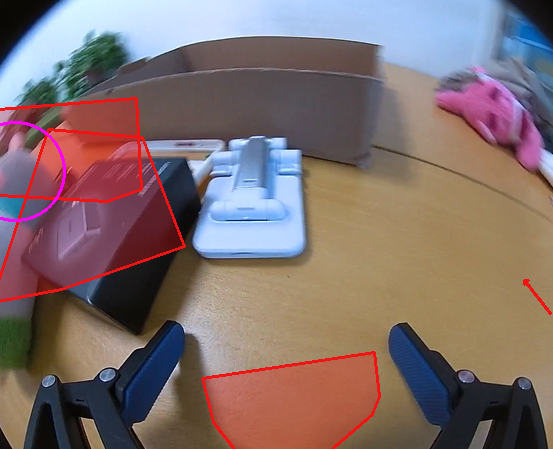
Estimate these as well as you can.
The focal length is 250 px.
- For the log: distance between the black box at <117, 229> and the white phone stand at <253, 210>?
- 75 millimeters.
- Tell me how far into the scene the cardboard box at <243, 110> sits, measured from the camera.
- 167 millimeters.
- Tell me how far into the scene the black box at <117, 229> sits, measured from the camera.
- 101 millimeters.
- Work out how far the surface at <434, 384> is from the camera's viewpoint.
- 56 millimeters.
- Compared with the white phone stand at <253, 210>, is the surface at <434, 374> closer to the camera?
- Yes.
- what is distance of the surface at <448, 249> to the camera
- 135 millimeters.
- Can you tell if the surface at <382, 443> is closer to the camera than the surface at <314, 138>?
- Yes.
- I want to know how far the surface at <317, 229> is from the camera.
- 150 millimeters.
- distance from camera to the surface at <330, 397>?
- 86 millimeters.
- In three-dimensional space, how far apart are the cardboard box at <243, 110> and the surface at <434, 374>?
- 191 millimeters.
